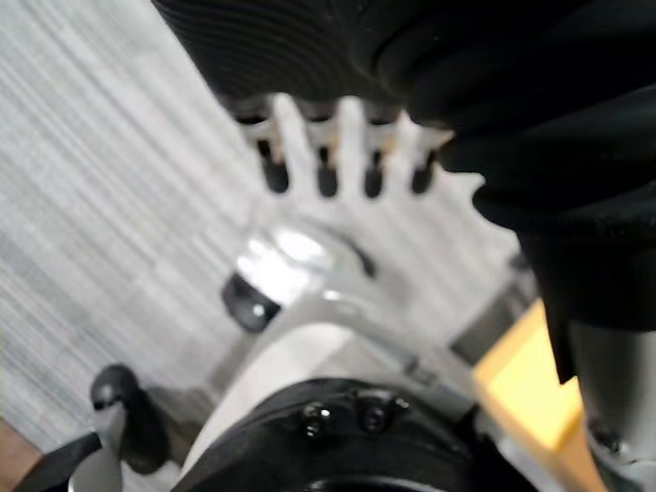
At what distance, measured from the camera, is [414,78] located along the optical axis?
0.243ft

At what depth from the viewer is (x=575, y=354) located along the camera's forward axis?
7.3 cm

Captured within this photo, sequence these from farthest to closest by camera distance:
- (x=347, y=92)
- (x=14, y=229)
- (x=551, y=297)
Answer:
(x=14, y=229) → (x=347, y=92) → (x=551, y=297)

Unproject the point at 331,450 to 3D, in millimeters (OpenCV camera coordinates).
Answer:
(-2, 65, 102)

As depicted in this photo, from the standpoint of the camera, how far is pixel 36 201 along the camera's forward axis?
0.501m

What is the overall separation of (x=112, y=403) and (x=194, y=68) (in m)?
0.575

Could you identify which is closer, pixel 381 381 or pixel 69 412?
pixel 381 381

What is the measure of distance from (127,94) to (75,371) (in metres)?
0.471

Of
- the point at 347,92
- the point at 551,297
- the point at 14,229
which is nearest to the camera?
the point at 551,297

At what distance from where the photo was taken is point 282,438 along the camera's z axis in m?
0.108

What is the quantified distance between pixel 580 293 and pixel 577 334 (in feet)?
0.034

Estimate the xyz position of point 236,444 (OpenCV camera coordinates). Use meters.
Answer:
(-0.035, 0.066, 0.108)

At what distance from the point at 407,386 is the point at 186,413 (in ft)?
1.807

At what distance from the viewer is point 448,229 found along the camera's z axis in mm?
614

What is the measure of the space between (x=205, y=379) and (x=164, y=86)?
1.678ft

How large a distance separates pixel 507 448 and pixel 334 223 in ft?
1.542

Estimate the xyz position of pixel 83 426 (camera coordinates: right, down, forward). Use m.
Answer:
(-0.425, 0.288, 0.513)

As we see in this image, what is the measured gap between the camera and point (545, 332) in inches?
17.36

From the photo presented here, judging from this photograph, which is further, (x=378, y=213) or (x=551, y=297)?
(x=378, y=213)

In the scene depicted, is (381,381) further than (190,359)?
No

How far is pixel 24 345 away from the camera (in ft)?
1.641

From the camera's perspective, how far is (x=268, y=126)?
0.445ft

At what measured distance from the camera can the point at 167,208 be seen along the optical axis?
0.530 m
